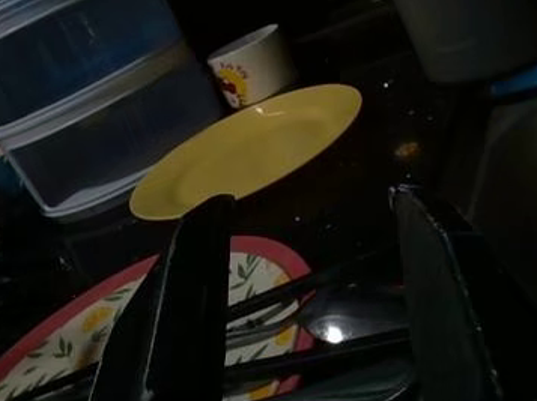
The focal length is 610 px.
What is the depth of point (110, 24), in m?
0.592
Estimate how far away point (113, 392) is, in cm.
6.8
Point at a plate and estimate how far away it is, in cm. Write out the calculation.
Pixel: (273, 137)
Edges: (131, 209), (359, 95)
Apparent size = sqrt((359 - 131)^2 + (209 - 95)^2) = 255 px
True size ≈ 21.2 cm
Distance = focal length * true size / apparent size = 610 * 21.2 / 255 = 50.7 cm
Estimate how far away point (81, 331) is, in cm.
36.0
